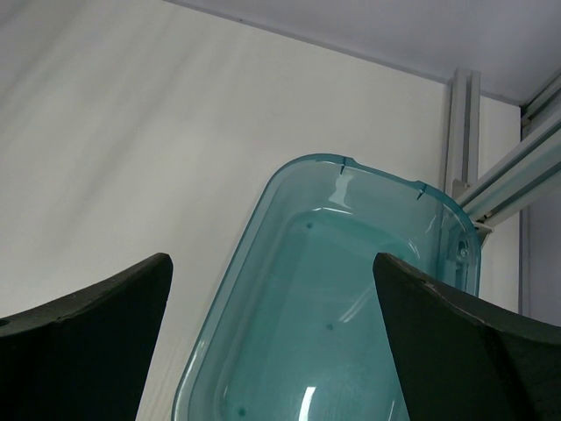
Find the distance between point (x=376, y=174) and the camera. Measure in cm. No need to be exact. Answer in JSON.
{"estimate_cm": 41}

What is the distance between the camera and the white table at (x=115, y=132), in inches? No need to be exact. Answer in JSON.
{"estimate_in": 20}

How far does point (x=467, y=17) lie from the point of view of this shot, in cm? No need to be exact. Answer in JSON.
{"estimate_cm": 53}

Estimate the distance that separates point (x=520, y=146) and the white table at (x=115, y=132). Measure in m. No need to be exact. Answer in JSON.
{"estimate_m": 0.51}

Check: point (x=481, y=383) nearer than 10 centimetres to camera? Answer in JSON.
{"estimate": true}

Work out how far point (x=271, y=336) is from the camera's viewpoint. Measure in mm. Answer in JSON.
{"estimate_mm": 402}

